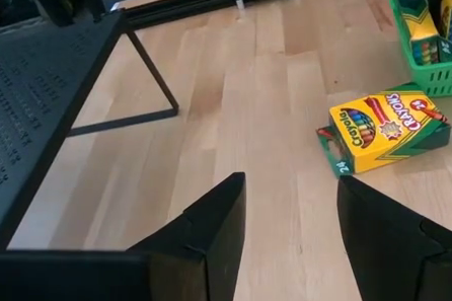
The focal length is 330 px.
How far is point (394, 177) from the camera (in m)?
0.320
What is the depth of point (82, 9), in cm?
260.0
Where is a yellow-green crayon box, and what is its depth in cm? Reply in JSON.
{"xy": [389, 126], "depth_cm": 32.6}
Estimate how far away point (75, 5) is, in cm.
259.7
